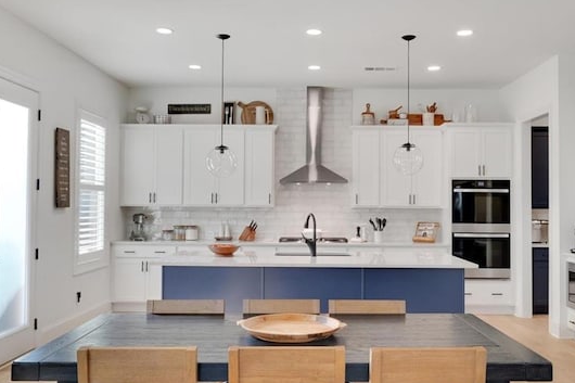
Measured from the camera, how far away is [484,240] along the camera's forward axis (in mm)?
6527

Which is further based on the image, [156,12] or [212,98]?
[212,98]

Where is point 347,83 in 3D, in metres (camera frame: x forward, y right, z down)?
(6.79, 0.77, -1.38)

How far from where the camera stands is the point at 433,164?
684cm

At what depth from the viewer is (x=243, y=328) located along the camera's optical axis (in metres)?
2.37

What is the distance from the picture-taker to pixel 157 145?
700 centimetres

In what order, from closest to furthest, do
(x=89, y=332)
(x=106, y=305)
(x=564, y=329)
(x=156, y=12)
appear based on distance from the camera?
(x=89, y=332)
(x=156, y=12)
(x=564, y=329)
(x=106, y=305)

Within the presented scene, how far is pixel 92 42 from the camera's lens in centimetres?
521

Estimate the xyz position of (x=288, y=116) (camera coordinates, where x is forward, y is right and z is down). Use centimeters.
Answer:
(719, 1, -100)

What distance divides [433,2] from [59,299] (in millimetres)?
4341

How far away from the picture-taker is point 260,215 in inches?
283

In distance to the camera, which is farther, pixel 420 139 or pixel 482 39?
pixel 420 139

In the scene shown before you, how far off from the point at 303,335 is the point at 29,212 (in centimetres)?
344

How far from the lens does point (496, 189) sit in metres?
6.55

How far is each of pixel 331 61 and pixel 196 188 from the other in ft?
8.03

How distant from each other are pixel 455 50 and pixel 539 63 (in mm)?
1148

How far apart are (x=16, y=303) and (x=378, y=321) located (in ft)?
10.9

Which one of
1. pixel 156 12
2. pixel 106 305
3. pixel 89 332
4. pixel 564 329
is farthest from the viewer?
pixel 106 305

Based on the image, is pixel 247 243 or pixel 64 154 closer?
pixel 64 154

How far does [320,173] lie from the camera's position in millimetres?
6817

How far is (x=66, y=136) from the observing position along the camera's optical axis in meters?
5.40

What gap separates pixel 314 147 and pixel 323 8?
3.03m

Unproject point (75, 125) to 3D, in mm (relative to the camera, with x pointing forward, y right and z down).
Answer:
(5669, -2207, -690)
